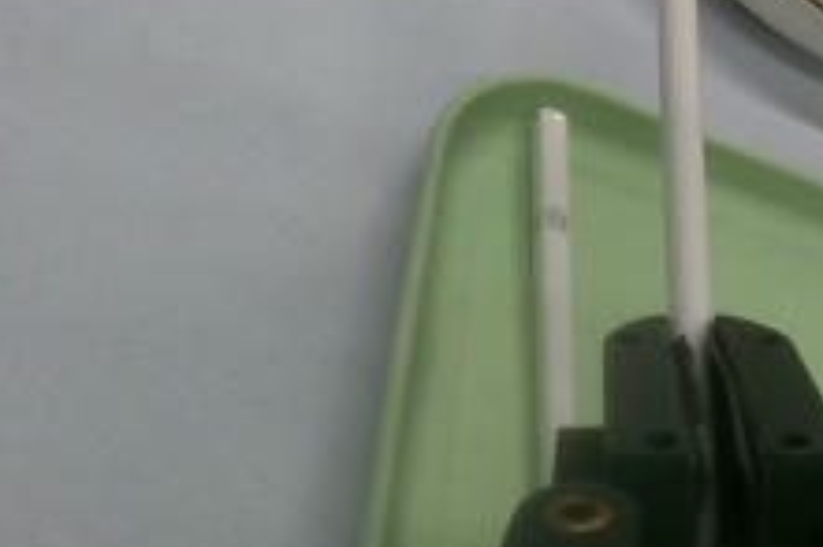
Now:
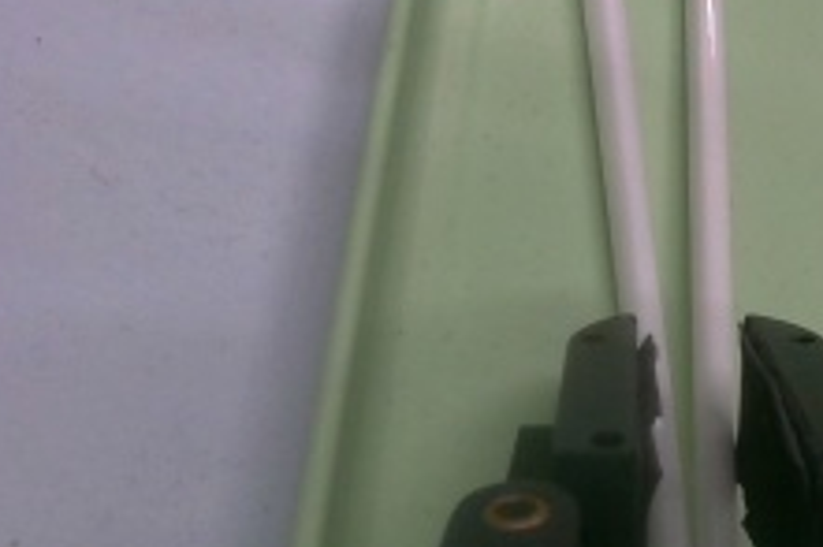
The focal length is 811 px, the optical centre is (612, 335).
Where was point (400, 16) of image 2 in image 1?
[380, 482]
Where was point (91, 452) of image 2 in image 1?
out of view
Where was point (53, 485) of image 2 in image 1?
out of view
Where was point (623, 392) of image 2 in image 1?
on the gripper
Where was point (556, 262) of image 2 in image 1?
out of view
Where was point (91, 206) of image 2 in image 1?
out of view
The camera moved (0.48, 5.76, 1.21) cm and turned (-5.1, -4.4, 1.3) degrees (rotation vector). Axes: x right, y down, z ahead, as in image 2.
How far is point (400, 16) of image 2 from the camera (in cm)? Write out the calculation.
Same point in image 1: (380, 482)
Lens distortion: small
Without the rotation = (380, 482) rotated by (5.1, 4.4, -1.3) degrees = (451, 411)
Shift in y = 411 − 16 = 395 px
Pixels from centre = 411 − 335 = 76 px
Depth = (focal length × move down − pixels from centre × move ahead) ÷ shift = (811 × 5.76 − 76 × 1.21) ÷ 395 = (4671.36 − 91.96) ÷ 395 = 4579.4 ÷ 395 = 11.6 cm
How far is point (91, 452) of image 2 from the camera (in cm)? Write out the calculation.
Same point in image 1: out of view, so can't triangulate
Estimated depth ≈ 9.1 cm
